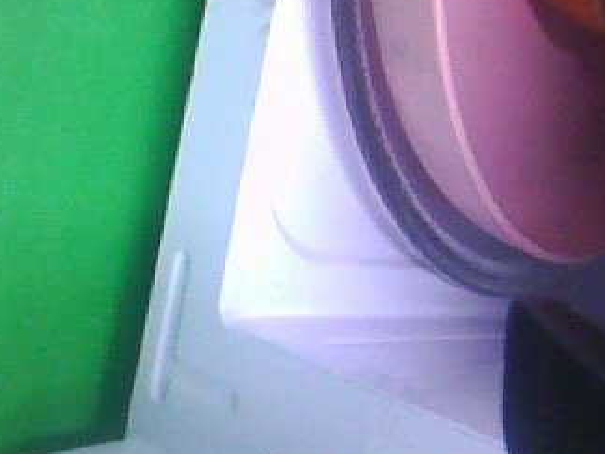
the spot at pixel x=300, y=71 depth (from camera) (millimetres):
234
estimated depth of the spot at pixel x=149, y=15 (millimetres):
262
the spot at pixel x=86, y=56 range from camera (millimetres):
250
